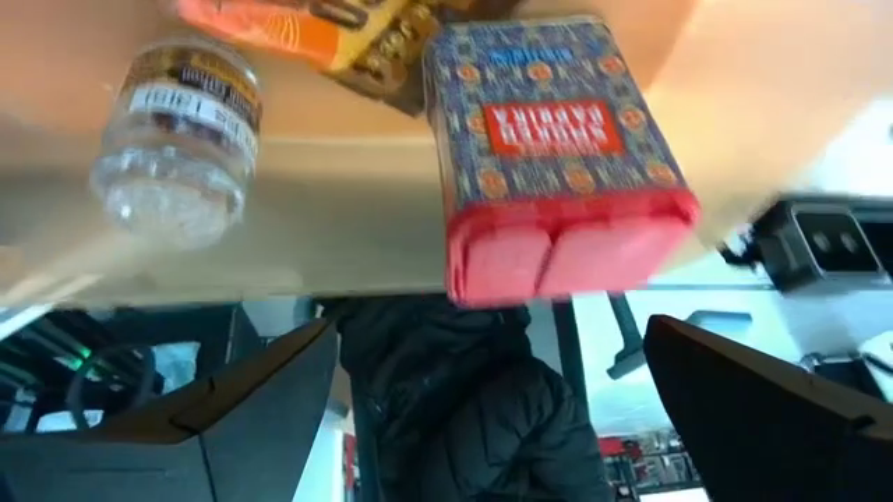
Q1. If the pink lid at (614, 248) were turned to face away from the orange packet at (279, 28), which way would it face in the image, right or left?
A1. right

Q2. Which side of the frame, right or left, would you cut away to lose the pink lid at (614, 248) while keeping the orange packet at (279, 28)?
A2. right

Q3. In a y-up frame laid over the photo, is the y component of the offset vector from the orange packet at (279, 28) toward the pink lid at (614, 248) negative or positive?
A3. negative

